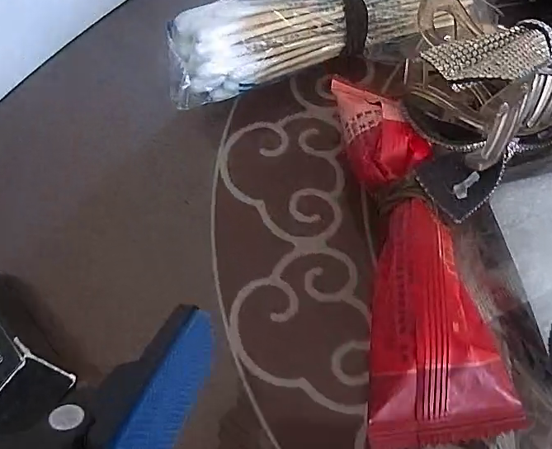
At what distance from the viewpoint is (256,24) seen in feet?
0.578

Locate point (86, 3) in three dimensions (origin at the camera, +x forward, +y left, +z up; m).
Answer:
(0.221, 0.098, 0.104)

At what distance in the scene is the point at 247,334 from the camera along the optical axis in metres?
0.161

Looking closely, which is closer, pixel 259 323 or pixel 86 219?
pixel 259 323

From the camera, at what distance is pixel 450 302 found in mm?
131

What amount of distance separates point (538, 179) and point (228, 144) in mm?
116

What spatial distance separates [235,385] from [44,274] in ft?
0.273

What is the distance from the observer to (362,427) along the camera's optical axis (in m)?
0.143

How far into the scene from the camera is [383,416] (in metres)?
0.122

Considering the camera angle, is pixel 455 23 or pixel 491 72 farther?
pixel 455 23

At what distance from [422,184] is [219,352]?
0.272ft

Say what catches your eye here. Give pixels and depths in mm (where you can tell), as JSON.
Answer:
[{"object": "red foil packet", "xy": [427, 337], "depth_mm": 126}, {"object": "sparkling hair clip", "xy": [493, 82]}]

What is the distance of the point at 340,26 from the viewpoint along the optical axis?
0.182m

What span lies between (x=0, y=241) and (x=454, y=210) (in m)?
0.172

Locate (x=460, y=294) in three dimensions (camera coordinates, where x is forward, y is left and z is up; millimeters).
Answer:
(134, -51, -20)

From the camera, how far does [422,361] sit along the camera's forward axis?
12.3 cm

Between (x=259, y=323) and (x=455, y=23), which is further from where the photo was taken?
(x=455, y=23)

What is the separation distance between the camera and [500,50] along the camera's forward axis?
0.452 feet
